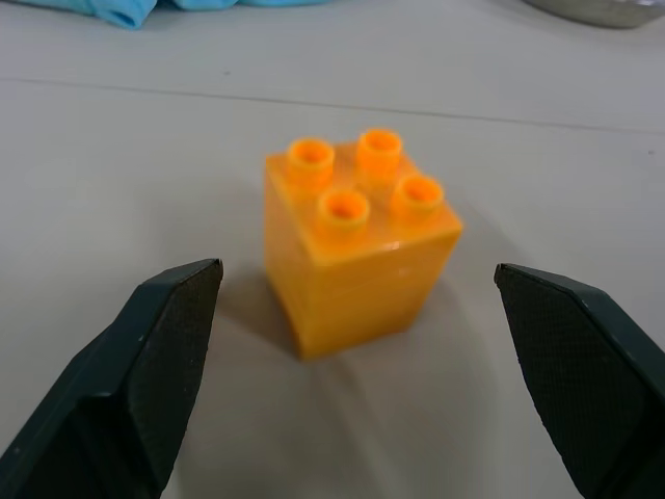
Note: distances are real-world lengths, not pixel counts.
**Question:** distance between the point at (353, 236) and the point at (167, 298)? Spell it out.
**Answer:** four centimetres

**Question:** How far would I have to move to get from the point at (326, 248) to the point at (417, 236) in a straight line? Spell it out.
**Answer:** two centimetres

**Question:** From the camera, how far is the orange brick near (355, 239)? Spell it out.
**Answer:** nine centimetres

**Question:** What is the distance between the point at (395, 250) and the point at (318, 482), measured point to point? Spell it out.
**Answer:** five centimetres

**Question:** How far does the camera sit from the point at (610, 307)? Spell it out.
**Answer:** seven centimetres

